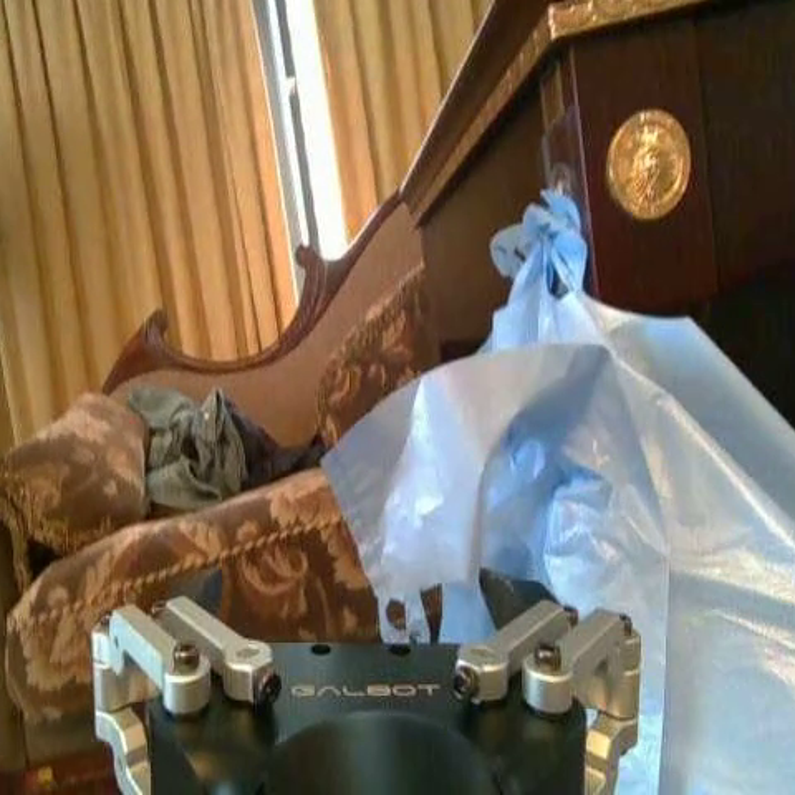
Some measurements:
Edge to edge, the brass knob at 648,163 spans 4.4 cm.
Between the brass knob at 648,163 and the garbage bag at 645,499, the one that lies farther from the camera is the brass knob.
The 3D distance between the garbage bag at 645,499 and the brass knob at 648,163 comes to 14.1 cm.
